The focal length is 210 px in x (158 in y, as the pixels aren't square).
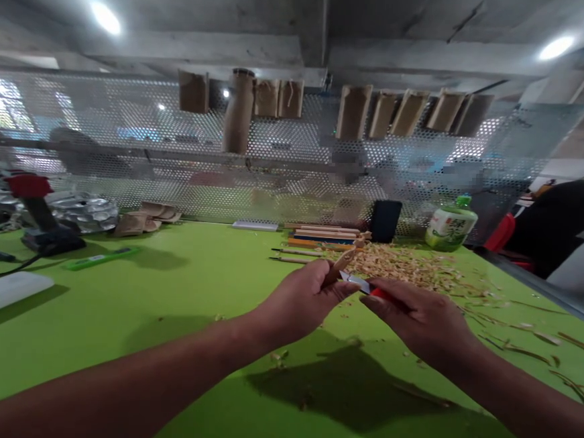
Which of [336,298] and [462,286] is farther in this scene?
[462,286]

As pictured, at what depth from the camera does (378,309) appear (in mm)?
220

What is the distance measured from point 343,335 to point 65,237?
0.641 meters

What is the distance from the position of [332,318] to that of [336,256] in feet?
0.783

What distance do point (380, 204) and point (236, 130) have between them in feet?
1.590

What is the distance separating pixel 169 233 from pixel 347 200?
1.855 feet

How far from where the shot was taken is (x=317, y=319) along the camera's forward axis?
0.207m

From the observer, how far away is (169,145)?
780.4 centimetres

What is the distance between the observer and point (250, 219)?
762mm

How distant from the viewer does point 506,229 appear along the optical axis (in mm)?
1346

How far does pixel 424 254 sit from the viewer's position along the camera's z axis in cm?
60.3

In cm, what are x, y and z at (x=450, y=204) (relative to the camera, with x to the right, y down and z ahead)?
(48.2, -5.8, 65.1)

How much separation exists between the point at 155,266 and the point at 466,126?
0.858 meters

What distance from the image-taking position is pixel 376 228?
670 mm

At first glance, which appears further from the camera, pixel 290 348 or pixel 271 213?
pixel 271 213

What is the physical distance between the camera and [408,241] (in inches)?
27.06

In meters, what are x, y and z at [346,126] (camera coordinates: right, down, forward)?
(0.139, -0.308, 0.556)

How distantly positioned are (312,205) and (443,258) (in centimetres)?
49.4

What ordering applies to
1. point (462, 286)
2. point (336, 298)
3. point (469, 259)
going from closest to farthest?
point (336, 298) → point (462, 286) → point (469, 259)

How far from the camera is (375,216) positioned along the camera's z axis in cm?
67.1

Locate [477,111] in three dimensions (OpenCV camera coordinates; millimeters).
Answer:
(455, -348, 542)

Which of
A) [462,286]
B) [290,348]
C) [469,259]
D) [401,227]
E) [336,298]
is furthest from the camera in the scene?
[401,227]

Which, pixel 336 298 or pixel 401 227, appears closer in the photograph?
pixel 336 298
